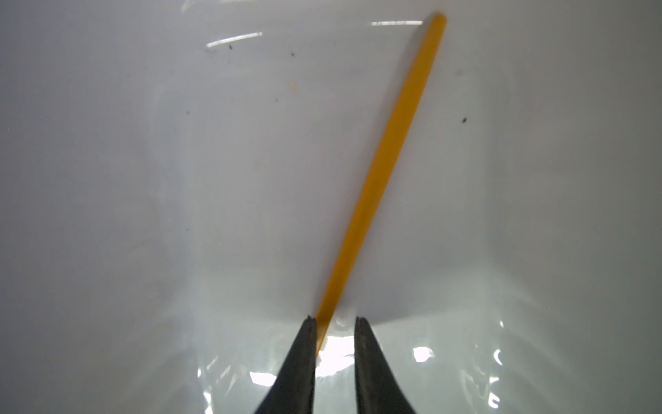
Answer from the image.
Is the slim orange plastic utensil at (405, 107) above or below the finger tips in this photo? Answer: above
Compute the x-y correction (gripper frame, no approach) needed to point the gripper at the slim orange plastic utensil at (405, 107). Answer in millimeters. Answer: right: 27 mm and up: 77 mm
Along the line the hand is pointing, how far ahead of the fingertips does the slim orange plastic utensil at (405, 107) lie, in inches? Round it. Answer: 1 in
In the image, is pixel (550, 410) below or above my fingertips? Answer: below
